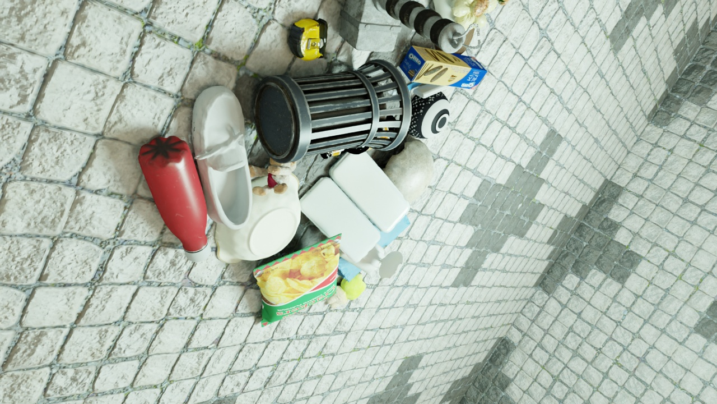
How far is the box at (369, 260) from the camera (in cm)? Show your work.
Edges: (342, 252), (398, 270)
True size parallel to the image plane: about 13.5 cm
Size in pixels = sqrt((398 - 342)^2 + (270 - 252)^2) = 59 px
Focal length: about 510 px
Depth = focal length * true size / size in pixels = 510 * 13.5 / 59 = 116.7 cm
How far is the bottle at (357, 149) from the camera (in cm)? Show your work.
Edges: (321, 157), (389, 128)
True size parallel to the image plane: about 14.8 cm
Size in pixels = sqrt((389 - 321)^2 + (157 - 128)^2) = 74 px
Depth = focal length * true size / size in pixels = 510 * 14.8 / 74 = 102.0 cm
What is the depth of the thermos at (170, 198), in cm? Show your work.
Edges: (157, 136), (202, 260)
True size parallel to the image plane: about 21.0 cm
Size in pixels = sqrt((202 - 157)^2 + (260 - 136)^2) = 132 px
Depth = focal length * true size / size in pixels = 510 * 21.0 / 132 = 81.1 cm
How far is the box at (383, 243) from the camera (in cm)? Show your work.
Edges: (338, 271), (410, 224)
True size parallel to the image plane: about 21.6 cm
Size in pixels = sqrt((410 - 338)^2 + (271 - 224)^2) = 86 px
Depth = focal length * true size / size in pixels = 510 * 21.6 / 86 = 128.1 cm
